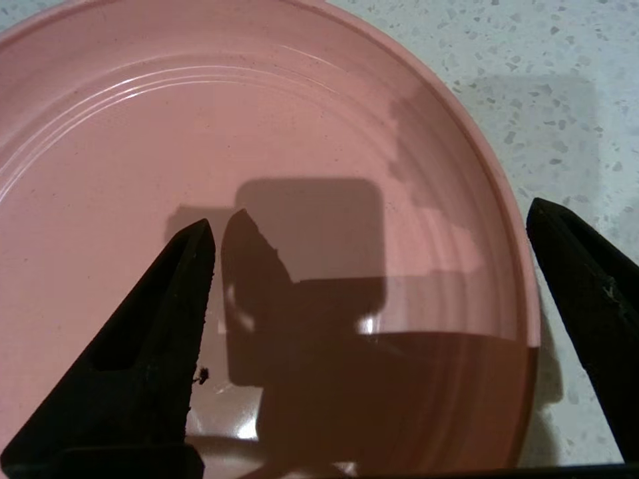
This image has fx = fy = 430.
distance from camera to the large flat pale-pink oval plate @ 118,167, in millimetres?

152 millimetres

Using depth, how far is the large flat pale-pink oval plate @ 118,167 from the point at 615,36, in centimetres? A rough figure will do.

18 centimetres

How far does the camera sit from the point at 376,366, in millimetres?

131 millimetres

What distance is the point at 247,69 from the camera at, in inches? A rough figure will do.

6 inches

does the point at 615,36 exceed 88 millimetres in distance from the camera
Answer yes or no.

yes

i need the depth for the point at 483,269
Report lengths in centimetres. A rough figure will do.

12 centimetres

